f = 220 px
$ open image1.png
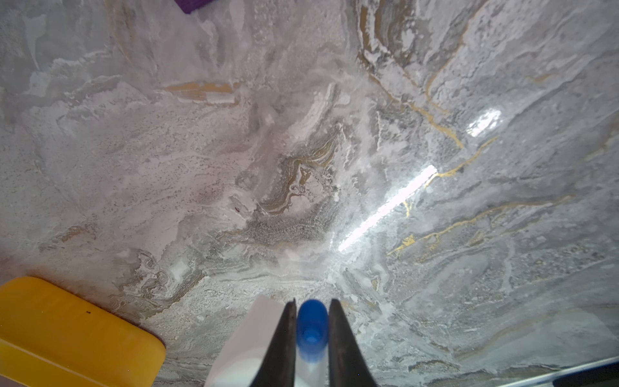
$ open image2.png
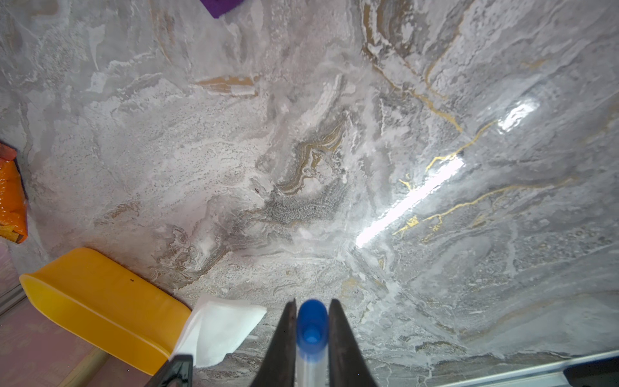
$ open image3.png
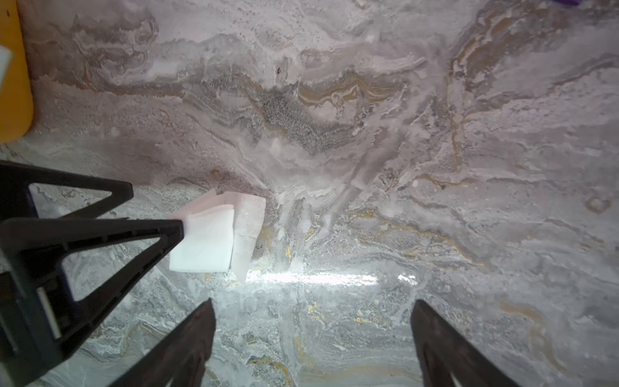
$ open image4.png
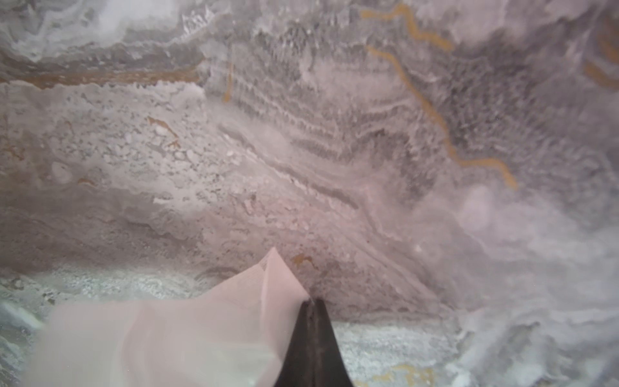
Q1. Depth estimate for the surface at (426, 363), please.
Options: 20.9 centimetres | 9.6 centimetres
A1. 9.6 centimetres

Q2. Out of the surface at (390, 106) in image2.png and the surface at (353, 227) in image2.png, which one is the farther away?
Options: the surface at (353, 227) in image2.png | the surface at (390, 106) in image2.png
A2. the surface at (353, 227) in image2.png

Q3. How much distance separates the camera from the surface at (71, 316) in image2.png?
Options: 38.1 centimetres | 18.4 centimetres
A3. 38.1 centimetres

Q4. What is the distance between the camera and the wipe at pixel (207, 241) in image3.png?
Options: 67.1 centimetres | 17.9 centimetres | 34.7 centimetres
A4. 17.9 centimetres

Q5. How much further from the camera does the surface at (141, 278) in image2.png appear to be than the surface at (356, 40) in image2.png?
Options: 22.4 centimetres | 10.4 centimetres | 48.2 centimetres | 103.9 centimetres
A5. 22.4 centimetres

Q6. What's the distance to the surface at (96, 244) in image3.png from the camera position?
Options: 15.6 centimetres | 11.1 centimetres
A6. 11.1 centimetres

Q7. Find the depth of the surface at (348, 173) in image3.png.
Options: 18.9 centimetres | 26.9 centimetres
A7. 18.9 centimetres

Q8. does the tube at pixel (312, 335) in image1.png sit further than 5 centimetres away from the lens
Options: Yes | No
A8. Yes

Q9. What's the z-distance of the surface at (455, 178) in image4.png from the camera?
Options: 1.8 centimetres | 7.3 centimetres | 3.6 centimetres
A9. 7.3 centimetres

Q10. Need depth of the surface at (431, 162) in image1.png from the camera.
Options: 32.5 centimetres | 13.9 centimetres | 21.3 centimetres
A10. 13.9 centimetres

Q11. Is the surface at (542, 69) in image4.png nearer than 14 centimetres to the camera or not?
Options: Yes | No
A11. Yes

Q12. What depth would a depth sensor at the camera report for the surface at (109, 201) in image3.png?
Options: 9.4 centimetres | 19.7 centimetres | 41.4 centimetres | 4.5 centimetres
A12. 19.7 centimetres

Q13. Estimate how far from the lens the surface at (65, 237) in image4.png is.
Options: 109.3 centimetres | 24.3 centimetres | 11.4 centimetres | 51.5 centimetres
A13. 11.4 centimetres

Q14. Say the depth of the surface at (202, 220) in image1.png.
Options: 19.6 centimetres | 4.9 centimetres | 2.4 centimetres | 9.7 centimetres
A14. 19.6 centimetres

